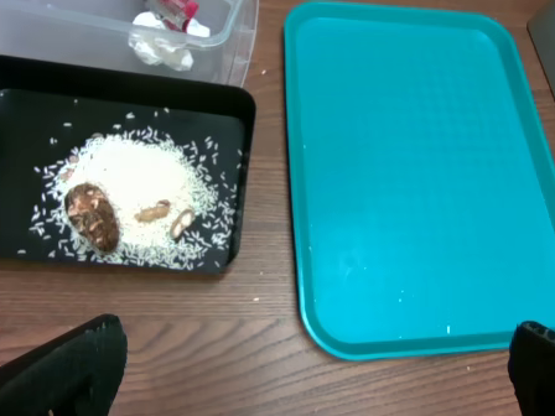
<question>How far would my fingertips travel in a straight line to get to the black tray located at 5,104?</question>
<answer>440mm</answer>
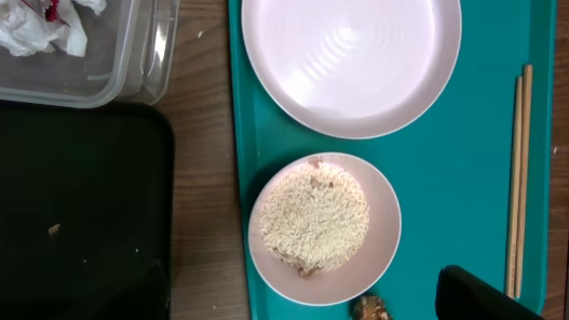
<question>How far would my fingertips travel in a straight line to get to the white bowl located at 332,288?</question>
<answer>209mm</answer>
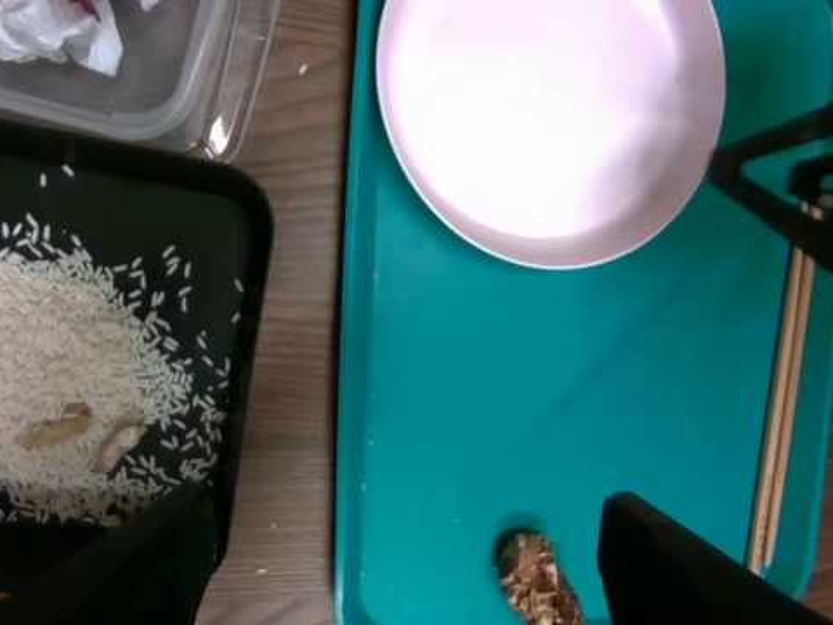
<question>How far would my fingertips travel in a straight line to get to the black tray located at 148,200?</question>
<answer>218mm</answer>
